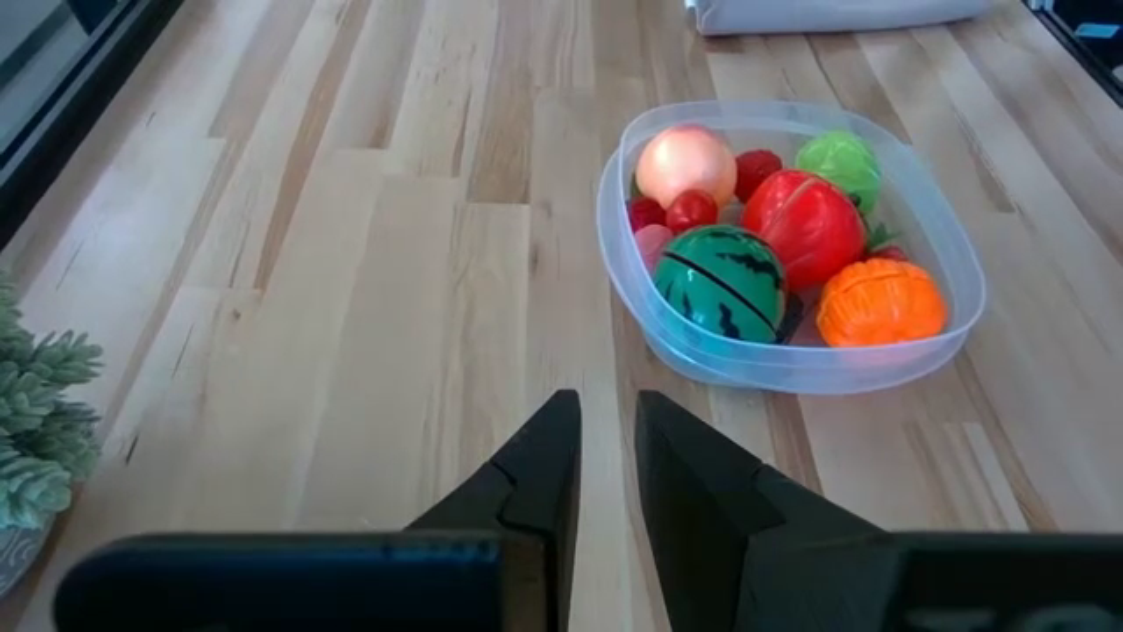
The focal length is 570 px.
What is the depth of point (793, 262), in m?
0.26
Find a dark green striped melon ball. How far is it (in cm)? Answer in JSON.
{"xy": [720, 272], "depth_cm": 24.0}
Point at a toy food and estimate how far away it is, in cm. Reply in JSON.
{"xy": [883, 308], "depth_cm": 23.9}
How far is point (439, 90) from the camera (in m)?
0.39
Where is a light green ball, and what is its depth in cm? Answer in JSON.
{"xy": [836, 157], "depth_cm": 29.3}
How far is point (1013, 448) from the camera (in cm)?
26.3
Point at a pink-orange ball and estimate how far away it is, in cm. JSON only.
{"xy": [688, 160], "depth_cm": 28.7}
